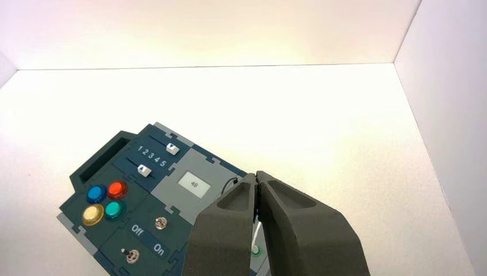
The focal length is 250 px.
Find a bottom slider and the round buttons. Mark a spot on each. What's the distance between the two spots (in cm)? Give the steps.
Bottom slider: pixel (145, 171), depth ≈ 39.2 cm
Round buttons: pixel (116, 190), depth ≈ 38.1 cm
Gap across the image ≈ 4.9 cm
Depth gap = 39.2 - 38.1 = 1.1 cm
Total distance = √(gap across the image² + depth gap²) = √(4.9² + 1.1²) = 5.0 cm
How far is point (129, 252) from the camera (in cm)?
33.1
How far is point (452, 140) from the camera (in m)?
0.40
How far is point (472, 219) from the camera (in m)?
0.36
